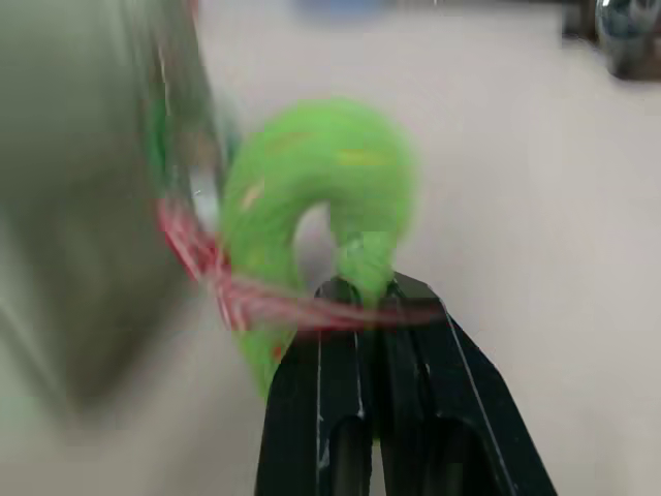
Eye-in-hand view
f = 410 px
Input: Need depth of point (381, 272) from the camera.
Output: 0.076 meters.
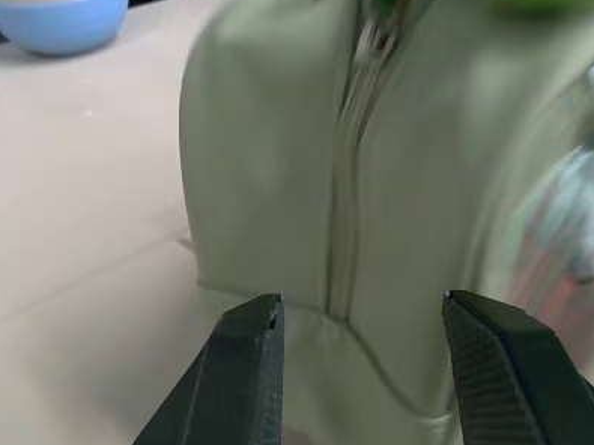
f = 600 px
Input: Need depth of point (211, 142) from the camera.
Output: 0.162 meters.
